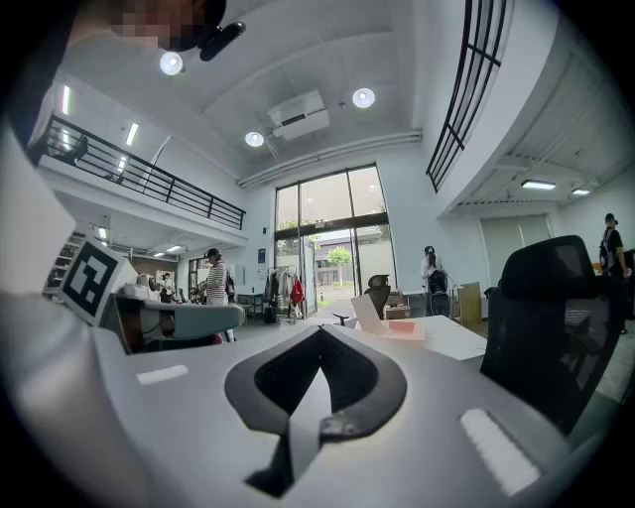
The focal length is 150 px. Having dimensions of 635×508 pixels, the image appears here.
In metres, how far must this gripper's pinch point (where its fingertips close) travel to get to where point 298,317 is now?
4.057

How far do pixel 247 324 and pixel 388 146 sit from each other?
19.723 ft

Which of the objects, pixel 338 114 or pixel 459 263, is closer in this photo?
pixel 459 263

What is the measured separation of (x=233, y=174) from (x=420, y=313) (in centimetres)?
654.7

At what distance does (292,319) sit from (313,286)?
1.232 m

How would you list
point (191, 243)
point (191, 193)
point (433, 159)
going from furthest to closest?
1. point (191, 243)
2. point (191, 193)
3. point (433, 159)

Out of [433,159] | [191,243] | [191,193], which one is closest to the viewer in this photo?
[433,159]

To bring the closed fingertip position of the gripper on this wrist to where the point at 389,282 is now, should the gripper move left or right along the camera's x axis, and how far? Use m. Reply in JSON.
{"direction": "right", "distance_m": 1.690}

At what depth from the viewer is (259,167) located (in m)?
4.776

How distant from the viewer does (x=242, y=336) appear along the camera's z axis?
2.536 metres

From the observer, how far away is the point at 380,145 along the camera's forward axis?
341.6cm

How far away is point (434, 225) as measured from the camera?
2944 mm

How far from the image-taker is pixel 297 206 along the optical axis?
4582 millimetres

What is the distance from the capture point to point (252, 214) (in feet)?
15.694

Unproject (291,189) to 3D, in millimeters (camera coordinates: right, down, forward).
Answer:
(-969, -2139, 4805)

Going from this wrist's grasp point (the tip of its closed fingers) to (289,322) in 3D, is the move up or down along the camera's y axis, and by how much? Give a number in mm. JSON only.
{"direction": "down", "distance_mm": 1732}

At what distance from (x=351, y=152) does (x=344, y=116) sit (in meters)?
1.052

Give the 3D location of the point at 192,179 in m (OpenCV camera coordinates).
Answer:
(-3.521, -2.032, 3.181)

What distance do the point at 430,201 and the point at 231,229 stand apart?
5477mm

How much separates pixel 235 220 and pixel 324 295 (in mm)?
3760

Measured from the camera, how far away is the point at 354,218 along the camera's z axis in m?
3.901

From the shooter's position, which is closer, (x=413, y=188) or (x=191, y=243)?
(x=413, y=188)

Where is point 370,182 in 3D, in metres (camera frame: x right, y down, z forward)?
(1.446, -2.003, 3.935)

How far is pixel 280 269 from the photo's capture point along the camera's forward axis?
392.1 cm

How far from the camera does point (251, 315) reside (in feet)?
13.041

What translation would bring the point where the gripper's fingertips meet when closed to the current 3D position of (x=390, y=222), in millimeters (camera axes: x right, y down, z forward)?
(1719, -769, 3305)

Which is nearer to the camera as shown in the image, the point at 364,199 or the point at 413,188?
the point at 413,188
